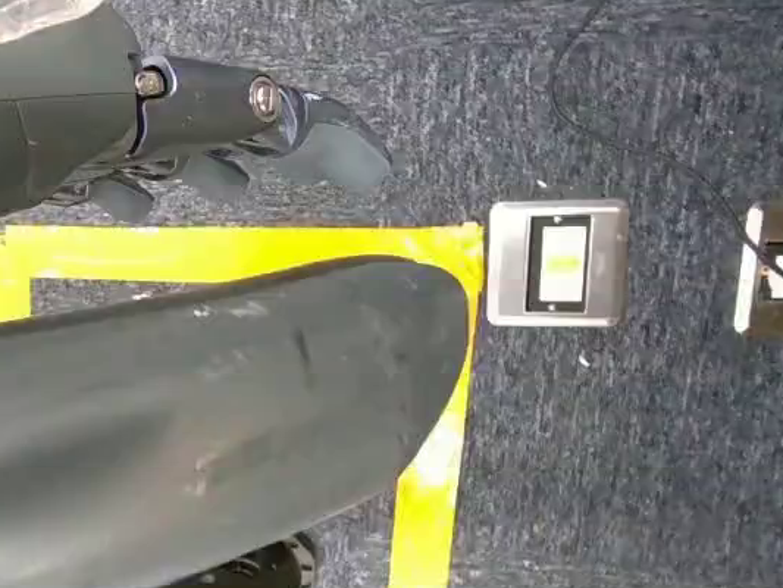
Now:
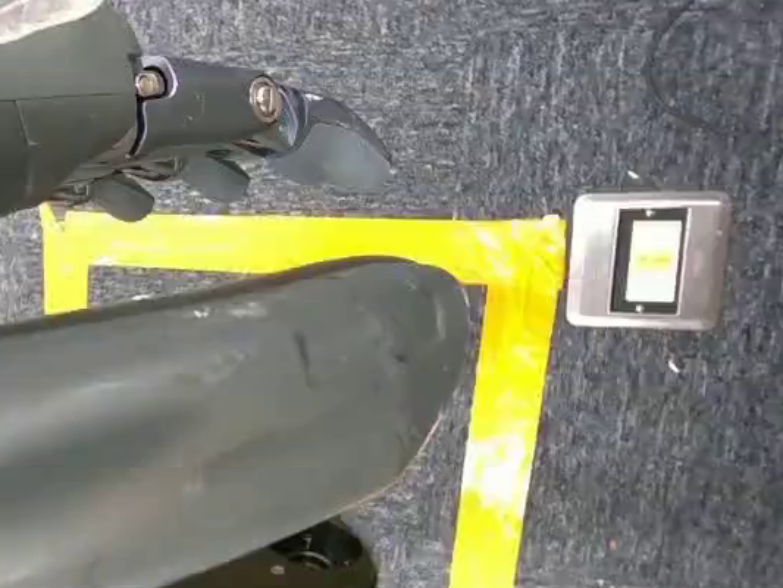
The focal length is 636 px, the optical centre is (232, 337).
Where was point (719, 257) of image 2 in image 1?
[619, 260]
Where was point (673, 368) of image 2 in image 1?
[583, 362]
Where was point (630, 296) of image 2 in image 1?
[543, 296]
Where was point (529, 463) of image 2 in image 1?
[458, 455]
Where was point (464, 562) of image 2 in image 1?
[403, 551]
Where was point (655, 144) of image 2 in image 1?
[561, 155]
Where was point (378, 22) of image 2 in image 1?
[303, 39]
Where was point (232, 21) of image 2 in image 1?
[163, 37]
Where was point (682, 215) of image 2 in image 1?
[586, 221]
